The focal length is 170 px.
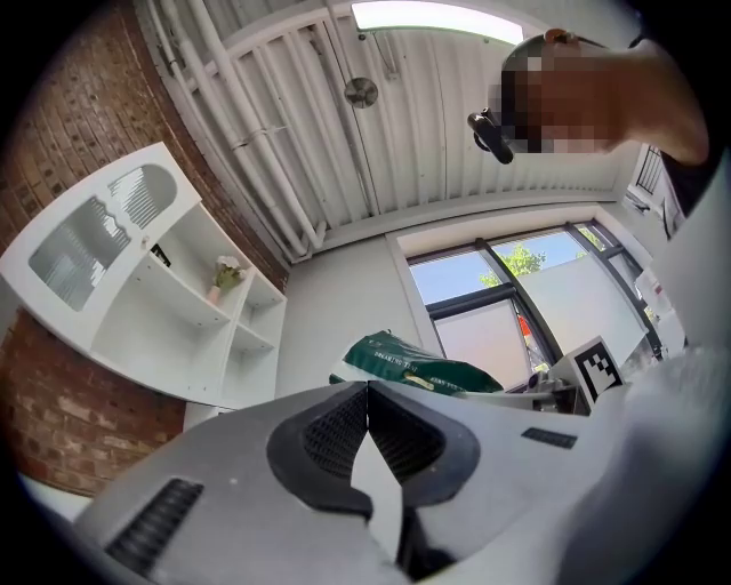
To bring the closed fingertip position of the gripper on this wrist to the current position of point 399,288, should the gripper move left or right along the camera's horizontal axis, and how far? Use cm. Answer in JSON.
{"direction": "right", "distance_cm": 24.9}

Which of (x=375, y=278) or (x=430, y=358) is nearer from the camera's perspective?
(x=430, y=358)

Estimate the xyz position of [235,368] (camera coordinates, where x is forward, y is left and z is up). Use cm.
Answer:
(76.0, 70.3, -41.6)

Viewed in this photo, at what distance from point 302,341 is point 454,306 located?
1.265 m

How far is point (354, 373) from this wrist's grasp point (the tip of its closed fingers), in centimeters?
7.1

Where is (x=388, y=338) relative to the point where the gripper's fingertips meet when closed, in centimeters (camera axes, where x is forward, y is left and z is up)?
(10.9, -2.2, -0.8)

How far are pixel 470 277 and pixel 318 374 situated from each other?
5.442 ft

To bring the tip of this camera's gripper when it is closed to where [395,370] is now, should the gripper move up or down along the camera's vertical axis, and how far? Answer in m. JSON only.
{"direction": "down", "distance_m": 0.026}

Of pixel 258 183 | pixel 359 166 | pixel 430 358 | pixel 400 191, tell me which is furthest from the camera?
pixel 400 191

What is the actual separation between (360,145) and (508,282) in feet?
5.973

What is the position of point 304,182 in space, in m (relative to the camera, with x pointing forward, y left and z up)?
(1.395, 0.568, 1.022)

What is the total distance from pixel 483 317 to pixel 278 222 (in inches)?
76.28

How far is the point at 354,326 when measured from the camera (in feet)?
3.955

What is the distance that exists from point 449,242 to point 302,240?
1.568 metres

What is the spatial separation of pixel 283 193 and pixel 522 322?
7.401ft

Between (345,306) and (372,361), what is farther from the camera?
(345,306)

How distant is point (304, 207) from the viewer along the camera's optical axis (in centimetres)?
157.5

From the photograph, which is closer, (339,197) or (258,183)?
(258,183)

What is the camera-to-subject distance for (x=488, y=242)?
1757 millimetres

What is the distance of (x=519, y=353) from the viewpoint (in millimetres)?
1131

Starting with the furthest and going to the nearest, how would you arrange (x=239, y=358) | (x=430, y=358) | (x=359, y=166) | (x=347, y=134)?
(x=359, y=166), (x=347, y=134), (x=239, y=358), (x=430, y=358)

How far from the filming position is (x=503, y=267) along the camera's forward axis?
1.421 m

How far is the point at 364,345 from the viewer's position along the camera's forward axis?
192 mm

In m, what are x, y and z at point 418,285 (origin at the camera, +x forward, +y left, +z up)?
(1.710, -0.541, 0.070)

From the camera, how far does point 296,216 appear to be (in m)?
1.246

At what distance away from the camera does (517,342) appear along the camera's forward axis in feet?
3.870

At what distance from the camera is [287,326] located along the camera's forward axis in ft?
4.444
